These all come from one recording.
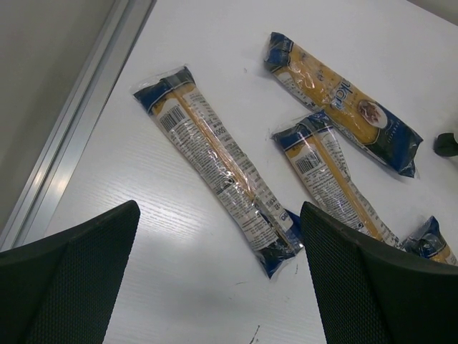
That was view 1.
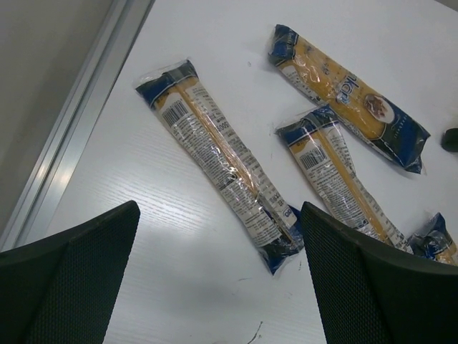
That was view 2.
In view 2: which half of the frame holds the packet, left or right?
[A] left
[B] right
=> B
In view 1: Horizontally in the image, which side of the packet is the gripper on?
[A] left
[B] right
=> A
